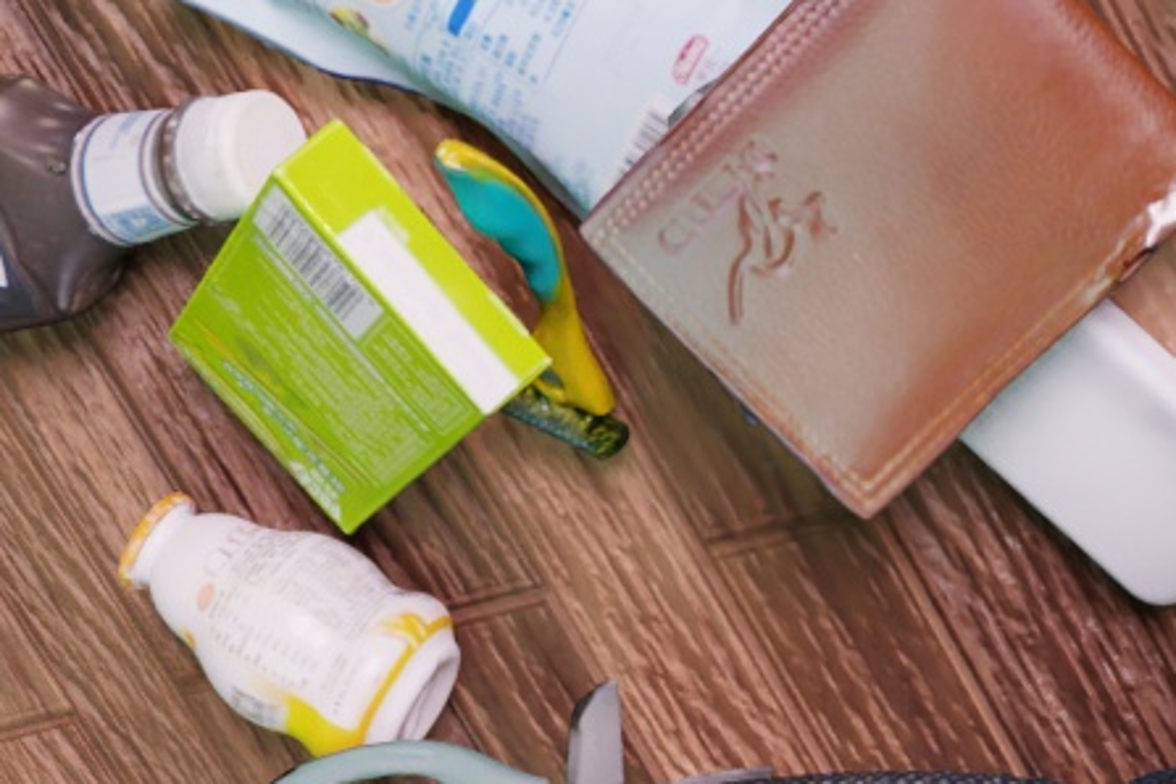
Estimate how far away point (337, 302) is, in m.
0.669
